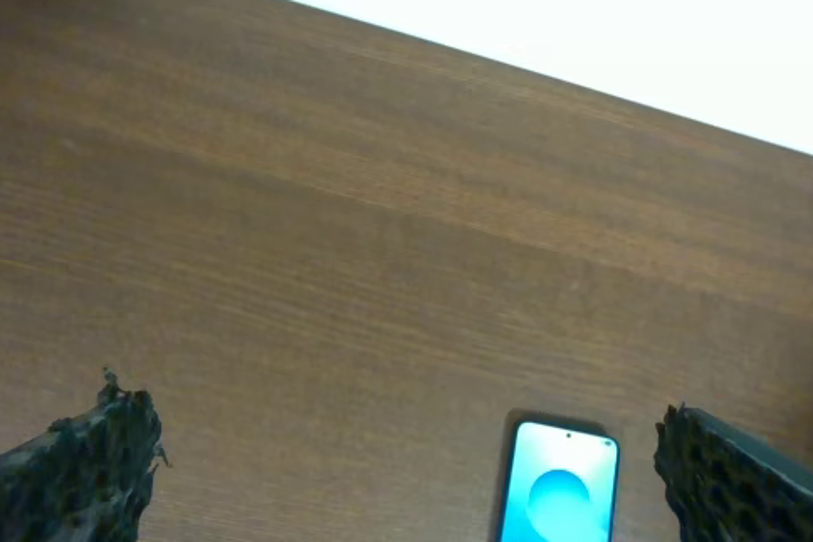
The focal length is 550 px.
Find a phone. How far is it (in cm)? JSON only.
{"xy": [563, 487], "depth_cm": 36.6}
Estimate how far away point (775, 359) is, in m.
0.426
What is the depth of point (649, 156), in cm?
45.6
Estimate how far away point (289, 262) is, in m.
0.387
